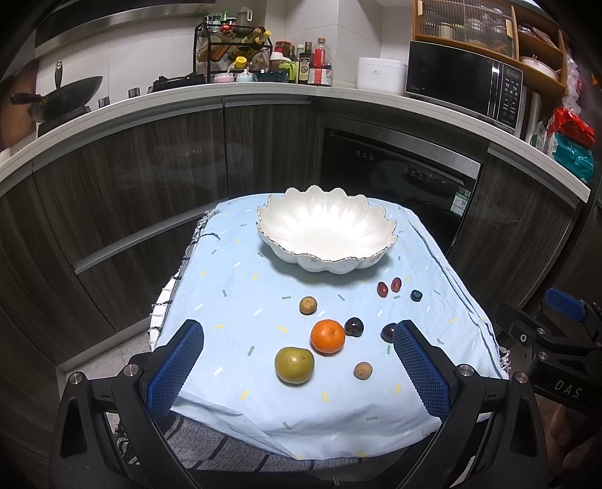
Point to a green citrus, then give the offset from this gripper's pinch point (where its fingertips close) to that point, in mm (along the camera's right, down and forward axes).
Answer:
(294,365), offset (-4, 86, 110)

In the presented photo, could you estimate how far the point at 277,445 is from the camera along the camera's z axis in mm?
206

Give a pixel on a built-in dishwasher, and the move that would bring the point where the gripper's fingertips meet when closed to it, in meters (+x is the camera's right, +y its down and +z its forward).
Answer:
(395,181), offset (0.318, -0.284, 0.549)

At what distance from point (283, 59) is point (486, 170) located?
93.4cm

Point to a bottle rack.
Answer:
(233, 53)

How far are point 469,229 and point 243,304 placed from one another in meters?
0.635

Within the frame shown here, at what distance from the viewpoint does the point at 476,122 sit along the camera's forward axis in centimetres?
37.4

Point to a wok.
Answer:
[72, 94]

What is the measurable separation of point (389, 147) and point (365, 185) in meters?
0.176

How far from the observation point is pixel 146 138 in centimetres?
44.7

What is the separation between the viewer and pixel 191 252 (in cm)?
43.7

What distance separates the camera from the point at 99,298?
545mm

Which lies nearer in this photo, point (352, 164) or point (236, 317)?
point (236, 317)

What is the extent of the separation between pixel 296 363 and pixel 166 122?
0.627 meters

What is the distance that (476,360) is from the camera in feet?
0.838

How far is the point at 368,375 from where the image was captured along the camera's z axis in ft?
0.844

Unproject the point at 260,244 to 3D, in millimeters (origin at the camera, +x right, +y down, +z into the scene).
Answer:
(-78, -28, 478)

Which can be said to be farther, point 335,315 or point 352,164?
point 352,164

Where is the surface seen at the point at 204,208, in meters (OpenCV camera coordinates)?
(-0.301, -0.159, 0.693)

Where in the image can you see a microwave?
(462, 87)

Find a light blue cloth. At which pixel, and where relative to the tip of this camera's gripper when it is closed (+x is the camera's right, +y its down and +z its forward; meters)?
(233, 271), offset (-0.116, -0.010, 0.280)

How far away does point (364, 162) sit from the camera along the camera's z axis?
734mm

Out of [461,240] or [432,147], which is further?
[461,240]
